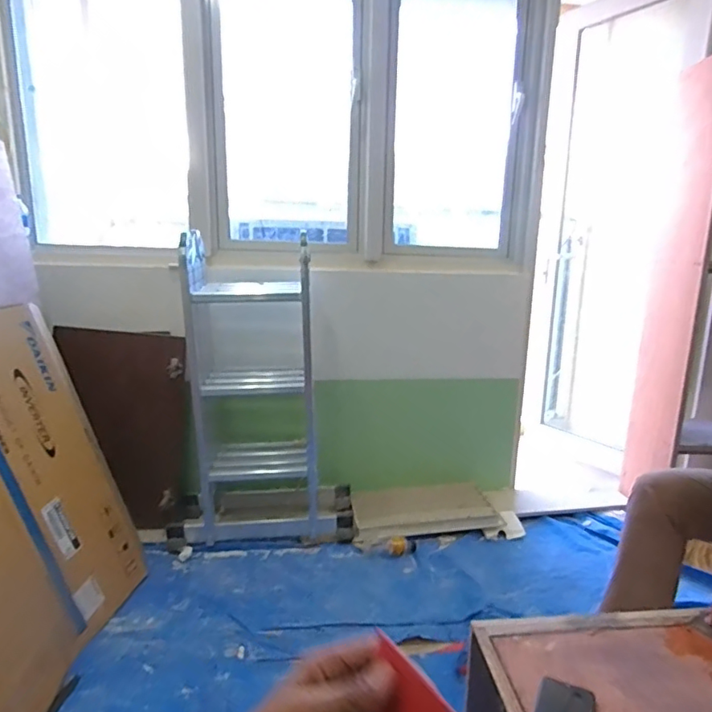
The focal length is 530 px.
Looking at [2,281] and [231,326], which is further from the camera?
[231,326]

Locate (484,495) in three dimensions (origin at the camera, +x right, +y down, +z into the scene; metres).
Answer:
(0.486, 0.526, 1.948)

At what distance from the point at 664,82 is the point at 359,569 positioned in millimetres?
2200

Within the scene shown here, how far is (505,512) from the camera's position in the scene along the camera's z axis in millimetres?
1806

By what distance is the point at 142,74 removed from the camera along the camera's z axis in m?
2.324

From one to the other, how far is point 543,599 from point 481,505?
45.4 cm

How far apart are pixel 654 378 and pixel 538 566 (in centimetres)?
75.5

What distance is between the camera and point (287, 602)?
141.9cm

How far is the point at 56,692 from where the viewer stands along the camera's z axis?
43.41 inches

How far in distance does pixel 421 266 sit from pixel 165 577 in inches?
50.78

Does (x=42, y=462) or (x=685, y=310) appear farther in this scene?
(x=685, y=310)

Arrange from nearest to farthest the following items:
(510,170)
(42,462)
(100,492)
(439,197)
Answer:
(42,462), (100,492), (510,170), (439,197)

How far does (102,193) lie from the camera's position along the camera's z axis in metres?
2.453

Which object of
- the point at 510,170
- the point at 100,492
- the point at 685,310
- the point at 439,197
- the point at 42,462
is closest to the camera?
the point at 42,462

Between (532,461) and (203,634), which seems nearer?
(203,634)

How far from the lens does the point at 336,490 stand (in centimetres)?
187.2

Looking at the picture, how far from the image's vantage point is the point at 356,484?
2.166m

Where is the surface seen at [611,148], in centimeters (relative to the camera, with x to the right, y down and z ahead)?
(121.1, -98.0, 248.8)

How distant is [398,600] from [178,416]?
914 millimetres

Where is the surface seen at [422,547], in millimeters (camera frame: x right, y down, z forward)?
(214, 616, 1666)

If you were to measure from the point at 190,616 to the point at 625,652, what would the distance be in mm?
1057

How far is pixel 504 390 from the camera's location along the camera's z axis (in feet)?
6.511

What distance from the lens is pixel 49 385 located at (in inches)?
53.60
